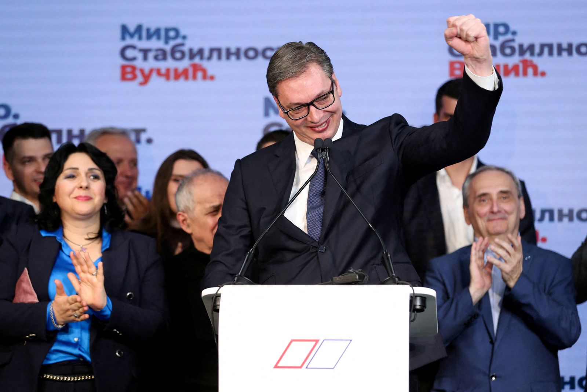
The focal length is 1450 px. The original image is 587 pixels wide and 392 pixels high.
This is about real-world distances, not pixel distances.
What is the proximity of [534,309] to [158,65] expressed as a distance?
3469mm

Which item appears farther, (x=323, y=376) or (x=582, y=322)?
(x=582, y=322)

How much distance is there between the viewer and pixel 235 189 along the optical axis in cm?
501

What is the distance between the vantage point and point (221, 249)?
473 centimetres

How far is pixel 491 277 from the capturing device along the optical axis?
6926mm

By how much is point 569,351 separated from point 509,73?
1.70 m

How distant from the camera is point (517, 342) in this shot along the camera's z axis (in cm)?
672

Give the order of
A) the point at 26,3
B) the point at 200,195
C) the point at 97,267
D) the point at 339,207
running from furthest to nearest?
the point at 26,3 → the point at 200,195 → the point at 97,267 → the point at 339,207

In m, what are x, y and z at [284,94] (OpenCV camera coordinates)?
(-0.03, -0.33, 4.77)

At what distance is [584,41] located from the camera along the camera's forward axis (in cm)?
870

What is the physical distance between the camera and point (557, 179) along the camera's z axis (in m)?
8.62

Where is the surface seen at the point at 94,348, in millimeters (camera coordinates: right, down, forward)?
(-840, 645, 6145)

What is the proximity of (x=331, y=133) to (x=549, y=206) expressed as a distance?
3975 millimetres

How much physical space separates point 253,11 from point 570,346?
11.5 ft

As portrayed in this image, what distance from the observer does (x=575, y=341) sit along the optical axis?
6.66 metres

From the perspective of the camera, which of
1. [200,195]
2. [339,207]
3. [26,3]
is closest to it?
[339,207]

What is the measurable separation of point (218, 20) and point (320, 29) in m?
0.65

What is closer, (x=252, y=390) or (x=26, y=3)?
(x=252, y=390)

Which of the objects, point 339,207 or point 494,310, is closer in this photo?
point 339,207

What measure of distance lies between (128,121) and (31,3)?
1.07m

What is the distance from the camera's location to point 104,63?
922 cm

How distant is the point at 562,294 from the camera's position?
22.7ft

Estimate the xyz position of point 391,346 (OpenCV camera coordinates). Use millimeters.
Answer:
(232, 357, 3451)
